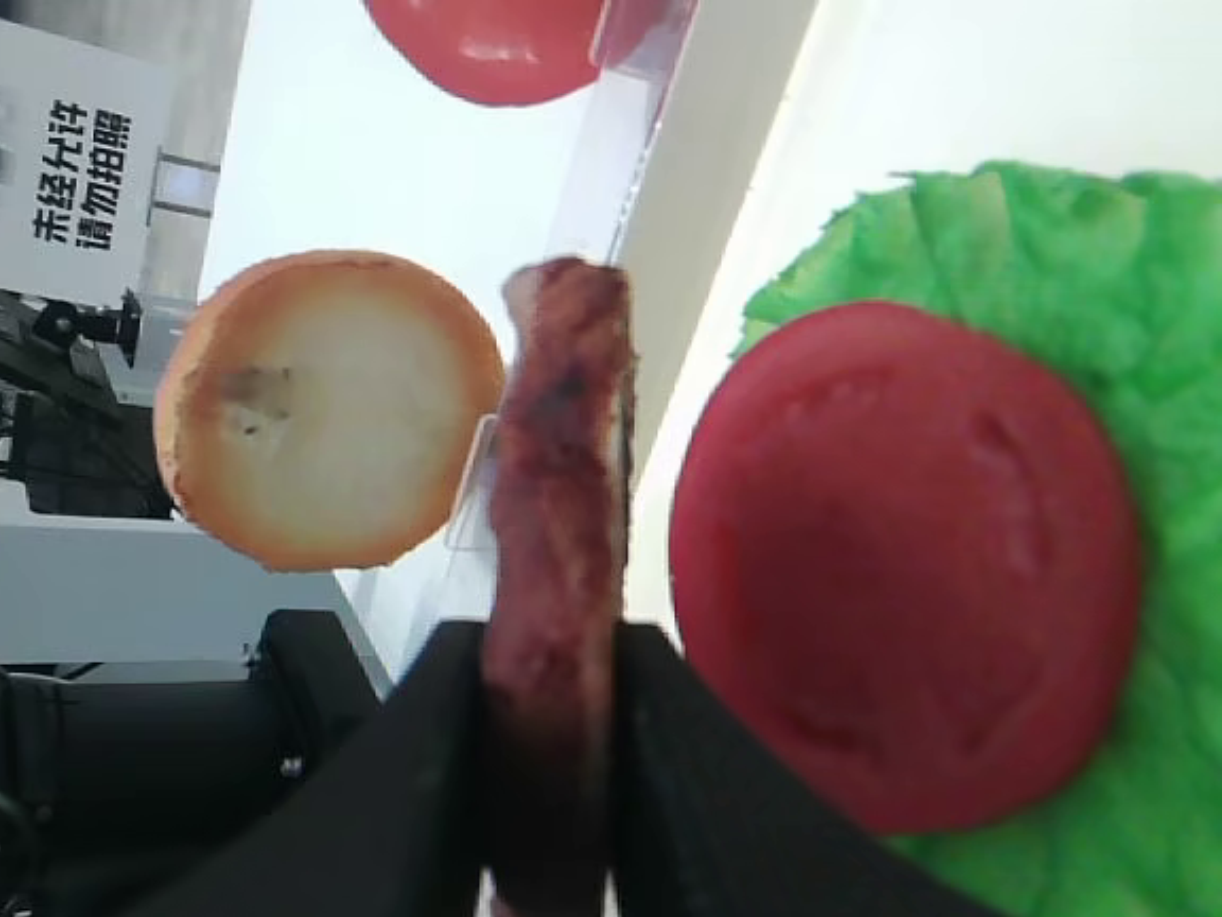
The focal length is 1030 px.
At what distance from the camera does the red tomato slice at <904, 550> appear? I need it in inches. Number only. 6.0
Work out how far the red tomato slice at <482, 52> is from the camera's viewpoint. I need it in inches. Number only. 9.6
